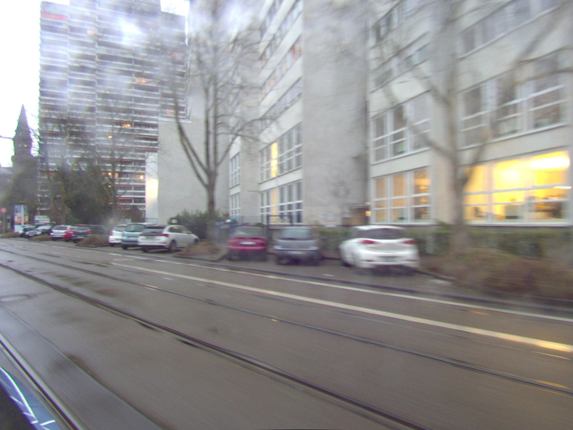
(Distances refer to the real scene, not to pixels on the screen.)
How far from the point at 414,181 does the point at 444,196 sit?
6.57 feet

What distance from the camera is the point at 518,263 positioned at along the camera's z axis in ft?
25.1

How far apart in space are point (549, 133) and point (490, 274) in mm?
8963

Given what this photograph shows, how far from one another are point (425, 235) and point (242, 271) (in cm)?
818

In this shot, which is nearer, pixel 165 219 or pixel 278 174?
pixel 278 174

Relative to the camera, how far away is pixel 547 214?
1483 centimetres

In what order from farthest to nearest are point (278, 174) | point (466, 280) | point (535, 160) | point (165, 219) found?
1. point (165, 219)
2. point (278, 174)
3. point (535, 160)
4. point (466, 280)

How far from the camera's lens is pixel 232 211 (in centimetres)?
3791

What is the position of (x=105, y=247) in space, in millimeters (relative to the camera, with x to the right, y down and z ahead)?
(-12102, 2138, 24473)

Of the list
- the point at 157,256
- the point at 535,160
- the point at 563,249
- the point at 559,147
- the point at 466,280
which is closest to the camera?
the point at 466,280

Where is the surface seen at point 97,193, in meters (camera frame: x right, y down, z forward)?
(-22.45, -2.50, 43.68)

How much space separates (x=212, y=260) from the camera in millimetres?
14689

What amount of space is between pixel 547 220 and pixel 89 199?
45499 mm

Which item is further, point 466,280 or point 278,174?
point 278,174

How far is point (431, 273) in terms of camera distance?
10.5 m

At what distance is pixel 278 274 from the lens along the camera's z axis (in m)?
11.1

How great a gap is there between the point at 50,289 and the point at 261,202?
25018 mm

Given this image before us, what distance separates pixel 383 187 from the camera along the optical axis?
74.2 ft

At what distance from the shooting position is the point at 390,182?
2066cm

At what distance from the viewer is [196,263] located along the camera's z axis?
1425 cm

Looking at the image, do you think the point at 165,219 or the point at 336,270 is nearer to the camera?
the point at 336,270

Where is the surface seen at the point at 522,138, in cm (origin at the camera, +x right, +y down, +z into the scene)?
(991, -310, 1455)

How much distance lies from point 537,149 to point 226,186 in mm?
30420
